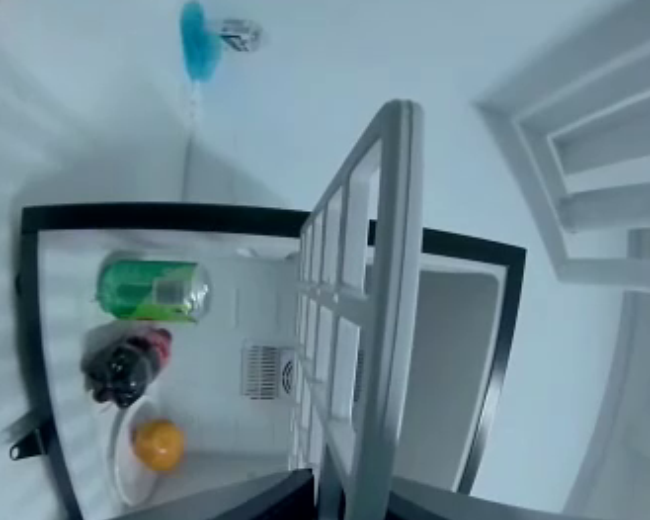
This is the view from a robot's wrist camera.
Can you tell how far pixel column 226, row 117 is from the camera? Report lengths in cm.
75.6 cm.
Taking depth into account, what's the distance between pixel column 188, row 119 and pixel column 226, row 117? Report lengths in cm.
10.0 cm.
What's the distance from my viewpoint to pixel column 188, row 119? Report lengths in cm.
69.5 cm.
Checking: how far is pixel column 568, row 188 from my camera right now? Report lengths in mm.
1023 mm.
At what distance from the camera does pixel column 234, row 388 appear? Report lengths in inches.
17.0 in.
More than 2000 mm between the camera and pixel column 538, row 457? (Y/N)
N.
